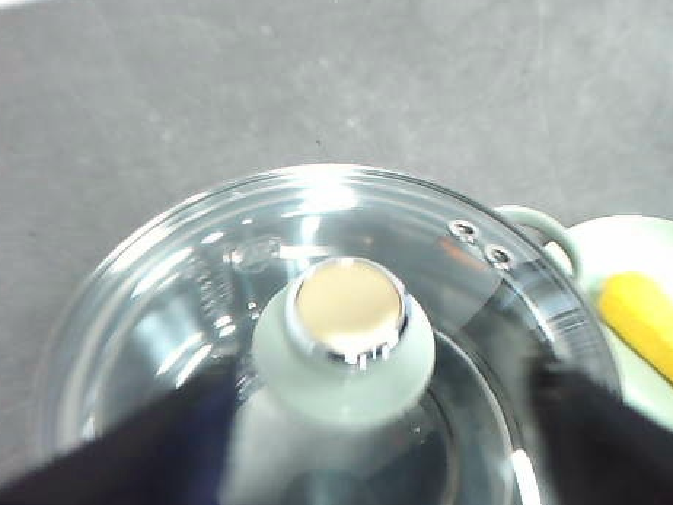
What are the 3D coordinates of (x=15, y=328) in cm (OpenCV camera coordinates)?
(-20.5, 4.8, 44.4)

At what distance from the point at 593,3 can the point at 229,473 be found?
65.2 centimetres

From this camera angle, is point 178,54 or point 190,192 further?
point 178,54

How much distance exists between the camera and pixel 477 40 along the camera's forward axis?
2.167 ft

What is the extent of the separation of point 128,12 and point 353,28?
0.22m

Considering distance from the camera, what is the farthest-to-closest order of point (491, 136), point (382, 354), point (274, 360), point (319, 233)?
point (491, 136), point (319, 233), point (274, 360), point (382, 354)

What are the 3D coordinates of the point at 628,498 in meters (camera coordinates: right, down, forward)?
(0.040, 0.034, 0.089)

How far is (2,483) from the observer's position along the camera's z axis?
0.38 metres

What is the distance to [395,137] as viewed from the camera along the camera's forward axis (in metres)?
0.57

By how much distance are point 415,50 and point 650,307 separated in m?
0.35

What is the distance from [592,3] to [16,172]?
0.60m

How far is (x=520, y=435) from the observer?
336mm

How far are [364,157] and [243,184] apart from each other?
0.23 metres

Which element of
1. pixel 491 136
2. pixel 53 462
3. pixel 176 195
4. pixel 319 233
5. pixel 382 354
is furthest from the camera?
pixel 491 136

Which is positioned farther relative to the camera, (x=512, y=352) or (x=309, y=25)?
(x=309, y=25)

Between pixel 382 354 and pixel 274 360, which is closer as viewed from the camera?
pixel 382 354

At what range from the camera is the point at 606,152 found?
0.57 m

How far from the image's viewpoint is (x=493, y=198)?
52.8cm

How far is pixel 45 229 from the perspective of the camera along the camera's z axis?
0.49 meters

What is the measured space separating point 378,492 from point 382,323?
0.13 metres

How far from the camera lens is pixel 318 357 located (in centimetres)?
23.1

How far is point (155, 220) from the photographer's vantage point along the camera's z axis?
1.064 feet

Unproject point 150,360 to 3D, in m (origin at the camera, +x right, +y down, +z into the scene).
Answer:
(-0.087, 0.051, 0.323)
